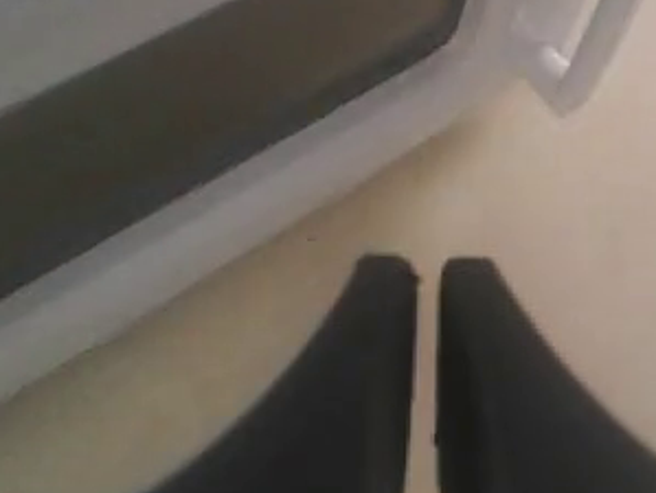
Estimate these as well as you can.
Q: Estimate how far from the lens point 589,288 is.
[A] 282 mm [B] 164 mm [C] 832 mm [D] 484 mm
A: D
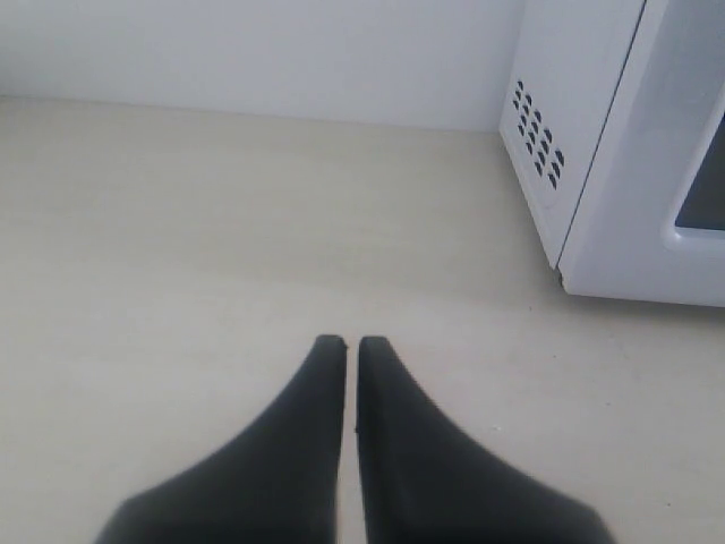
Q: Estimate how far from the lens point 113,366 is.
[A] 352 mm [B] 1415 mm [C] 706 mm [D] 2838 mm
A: A
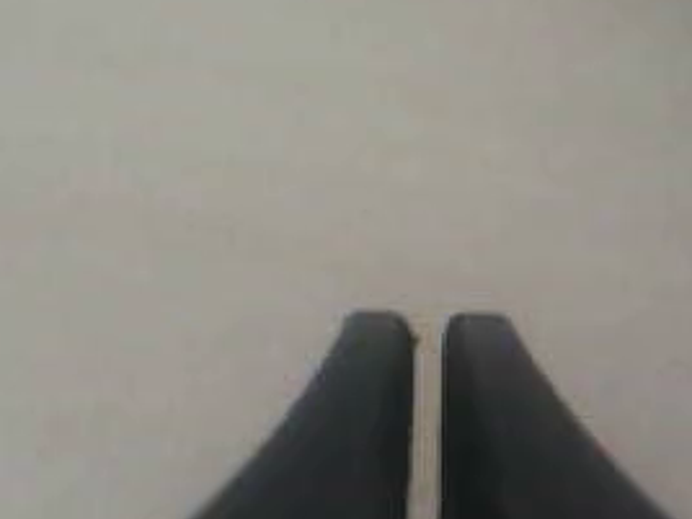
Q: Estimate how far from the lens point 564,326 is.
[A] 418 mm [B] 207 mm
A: A
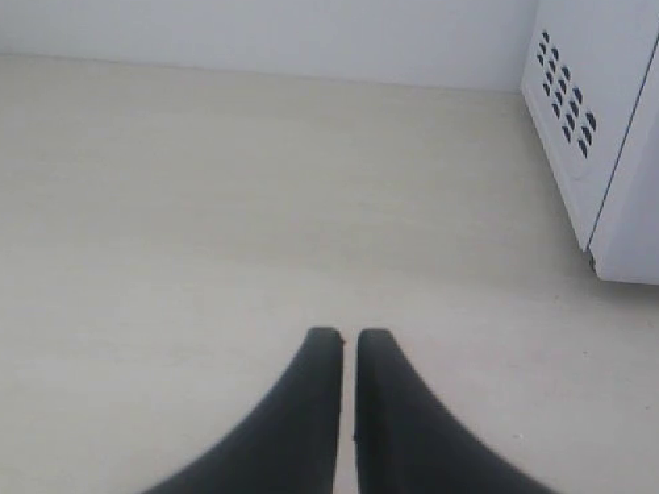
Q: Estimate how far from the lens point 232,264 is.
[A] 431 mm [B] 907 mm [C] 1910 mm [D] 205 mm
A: A
